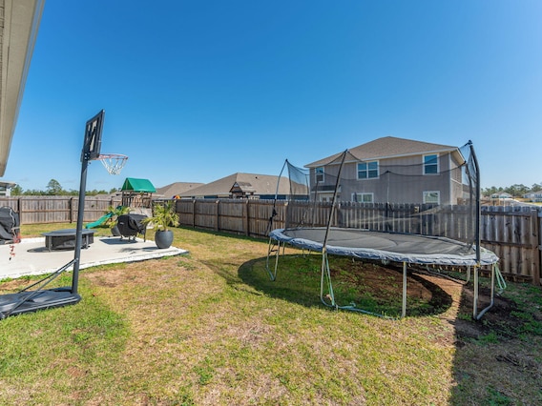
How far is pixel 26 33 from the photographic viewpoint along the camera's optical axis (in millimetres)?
1658

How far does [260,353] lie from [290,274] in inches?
107

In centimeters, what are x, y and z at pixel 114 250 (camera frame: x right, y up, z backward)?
(-419, -125, -645)

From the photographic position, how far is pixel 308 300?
143 inches

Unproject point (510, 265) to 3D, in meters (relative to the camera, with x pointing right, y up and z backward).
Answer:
(4.53, -1.19, -5.00)

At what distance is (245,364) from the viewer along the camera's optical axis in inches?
83.9

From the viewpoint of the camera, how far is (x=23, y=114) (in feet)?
12.0

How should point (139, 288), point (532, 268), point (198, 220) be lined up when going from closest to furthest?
1. point (139, 288)
2. point (532, 268)
3. point (198, 220)

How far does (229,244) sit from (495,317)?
6.53 metres

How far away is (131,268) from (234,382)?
404 centimetres

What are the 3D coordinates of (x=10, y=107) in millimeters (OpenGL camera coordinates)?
(-3208, 1182, -2928)

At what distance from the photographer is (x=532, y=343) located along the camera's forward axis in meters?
2.68

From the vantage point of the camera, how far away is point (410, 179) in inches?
247

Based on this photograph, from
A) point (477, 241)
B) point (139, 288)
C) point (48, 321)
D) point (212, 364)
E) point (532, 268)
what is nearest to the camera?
point (212, 364)

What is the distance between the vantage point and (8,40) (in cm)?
171

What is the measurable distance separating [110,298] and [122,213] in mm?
8469

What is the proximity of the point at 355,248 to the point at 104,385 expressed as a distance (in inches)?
129

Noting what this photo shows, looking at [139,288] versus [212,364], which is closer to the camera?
[212,364]

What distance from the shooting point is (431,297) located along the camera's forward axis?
3.98m

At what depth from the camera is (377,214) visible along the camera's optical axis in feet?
22.4

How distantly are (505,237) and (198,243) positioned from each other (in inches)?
305

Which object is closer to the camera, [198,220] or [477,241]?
[477,241]

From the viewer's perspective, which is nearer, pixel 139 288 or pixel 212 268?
pixel 139 288
